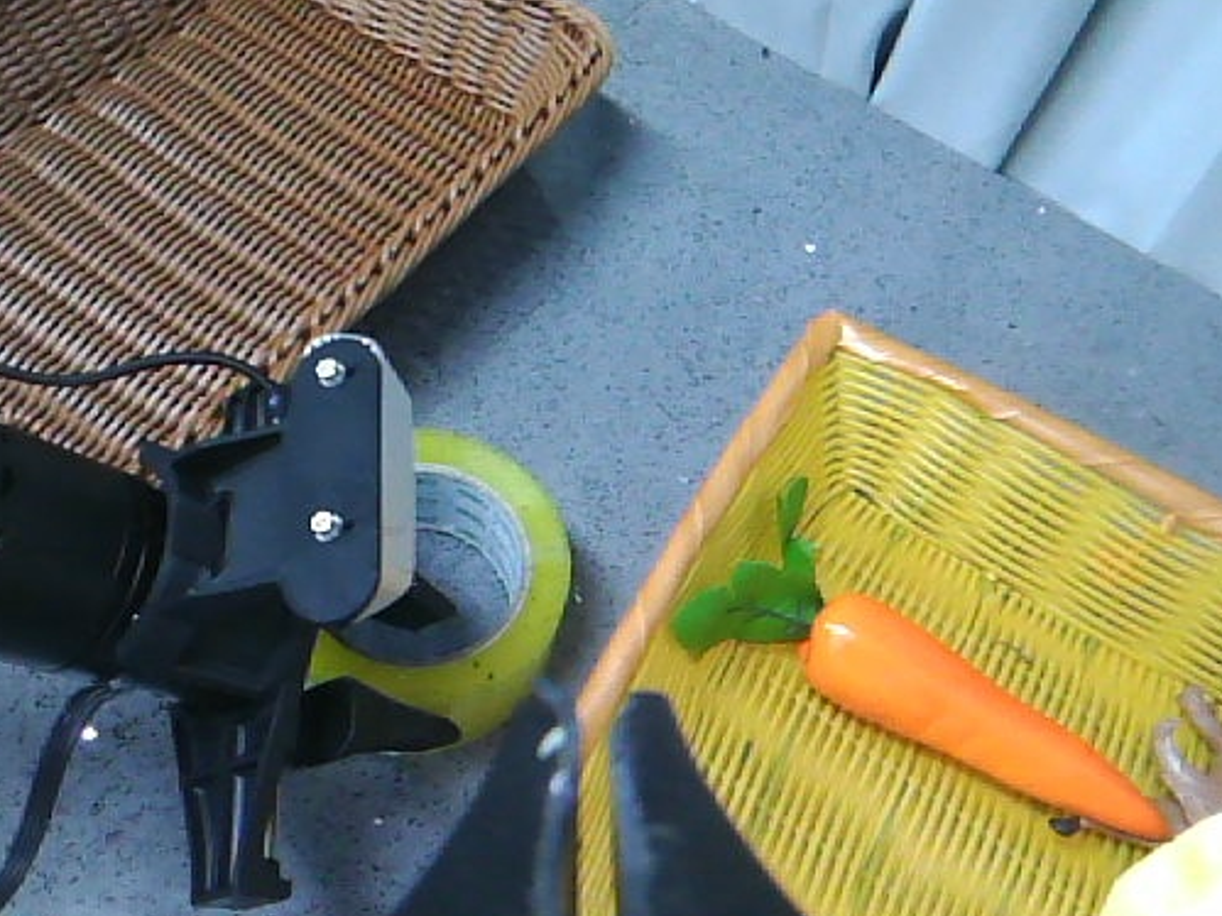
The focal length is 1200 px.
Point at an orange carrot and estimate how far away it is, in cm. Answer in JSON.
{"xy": [882, 667], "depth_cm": 42.5}
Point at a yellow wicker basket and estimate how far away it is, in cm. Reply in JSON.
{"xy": [1086, 574], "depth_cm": 47.4}
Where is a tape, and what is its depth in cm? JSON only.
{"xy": [481, 500], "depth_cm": 45.0}
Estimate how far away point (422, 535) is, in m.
0.48
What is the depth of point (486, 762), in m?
0.43
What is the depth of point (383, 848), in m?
0.41
